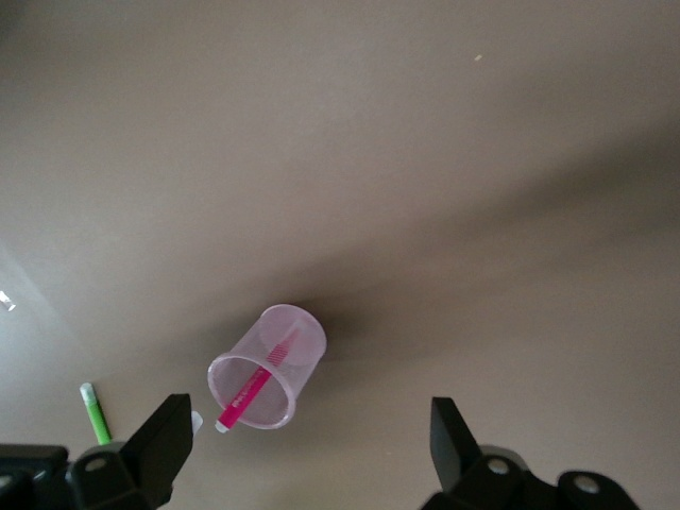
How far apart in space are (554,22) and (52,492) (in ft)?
1.147

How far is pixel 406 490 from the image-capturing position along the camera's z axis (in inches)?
20.00

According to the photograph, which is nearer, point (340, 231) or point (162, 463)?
point (162, 463)

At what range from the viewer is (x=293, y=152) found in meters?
0.373

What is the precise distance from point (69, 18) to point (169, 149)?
0.491 ft

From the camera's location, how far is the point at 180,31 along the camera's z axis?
1.184 feet

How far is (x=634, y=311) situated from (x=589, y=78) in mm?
189

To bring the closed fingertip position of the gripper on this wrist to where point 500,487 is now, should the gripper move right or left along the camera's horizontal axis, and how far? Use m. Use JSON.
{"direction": "right", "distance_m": 0.048}

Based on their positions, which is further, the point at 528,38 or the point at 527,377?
the point at 527,377

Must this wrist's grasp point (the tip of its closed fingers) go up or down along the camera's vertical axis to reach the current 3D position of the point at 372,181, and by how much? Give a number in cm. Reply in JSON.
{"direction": "up", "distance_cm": 12.6}

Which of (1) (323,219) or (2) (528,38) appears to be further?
(1) (323,219)

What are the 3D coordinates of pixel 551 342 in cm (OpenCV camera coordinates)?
(18.8, 7.7, 36.7)

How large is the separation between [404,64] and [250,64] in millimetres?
134

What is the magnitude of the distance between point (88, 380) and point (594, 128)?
2.424 ft

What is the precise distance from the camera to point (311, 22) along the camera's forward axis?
0.323m

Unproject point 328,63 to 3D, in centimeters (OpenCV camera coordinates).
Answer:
(-1.1, -15.7, 33.1)

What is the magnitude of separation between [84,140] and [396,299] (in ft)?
1.244

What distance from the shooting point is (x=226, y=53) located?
35.5 centimetres

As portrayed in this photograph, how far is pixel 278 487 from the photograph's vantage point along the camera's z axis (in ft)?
1.952

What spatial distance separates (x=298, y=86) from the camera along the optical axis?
1.138 ft

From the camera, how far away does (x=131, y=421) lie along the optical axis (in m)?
0.652

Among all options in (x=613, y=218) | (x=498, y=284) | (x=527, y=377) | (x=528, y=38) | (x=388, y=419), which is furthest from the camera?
(x=388, y=419)

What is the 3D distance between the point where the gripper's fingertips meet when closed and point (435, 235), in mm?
231

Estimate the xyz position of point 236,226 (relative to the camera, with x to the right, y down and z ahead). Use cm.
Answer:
(-11.0, -3.1, 42.7)

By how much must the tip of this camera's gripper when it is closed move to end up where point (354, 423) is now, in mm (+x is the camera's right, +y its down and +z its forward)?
(25, 139, 325)

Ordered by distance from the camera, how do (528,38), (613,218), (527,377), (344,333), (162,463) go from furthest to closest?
(344,333) > (527,377) > (613,218) > (528,38) > (162,463)

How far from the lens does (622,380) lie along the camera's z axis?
0.360 m
